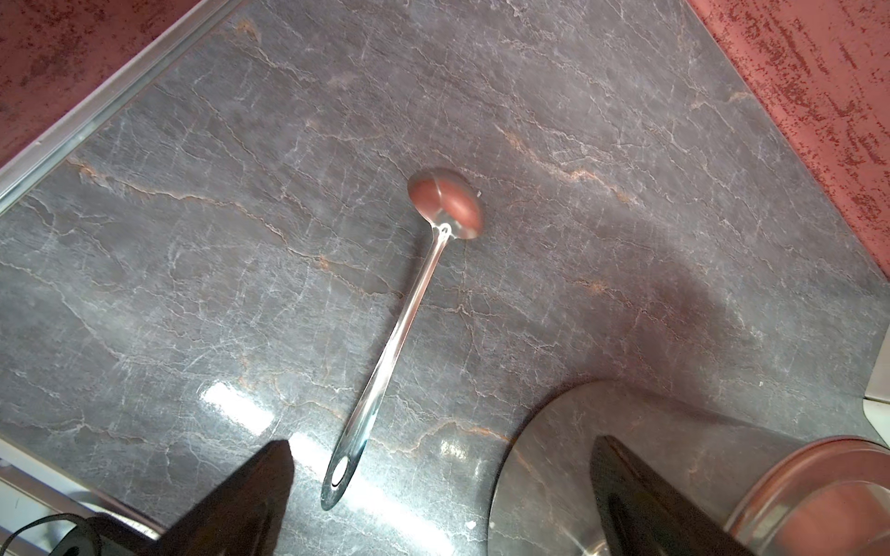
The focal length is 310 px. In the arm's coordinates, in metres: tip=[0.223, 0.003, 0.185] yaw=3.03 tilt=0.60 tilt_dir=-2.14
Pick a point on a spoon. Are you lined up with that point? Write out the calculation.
Spoon: pixel (399, 333)
Going straight down, the gripper lands at: (382, 355)
Error right in the image ≈ 0.011 m
Error up in the image ≈ 0.016 m
Image right, in the arm's axes = (cos(yaw), sin(yaw)) = (cos(3.03), sin(3.03)) = (-0.994, 0.111)
Image up, in the arm's axes = (-sin(yaw), cos(yaw)) = (-0.111, -0.994)
Move = error right × image right + error up × image up = 0.011 × (-0.994, 0.111) + 0.016 × (-0.111, -0.994) = (-0.013, -0.015) m
Target = tip + move = (0.223, 0.003) + (-0.013, -0.015) = (0.210, -0.012) m
Distance to move = √((-0.013)² + (-0.015)²) = 0.01985 m
Lined up (within 0.02 m)? 0.01985 < 0.02, so yes
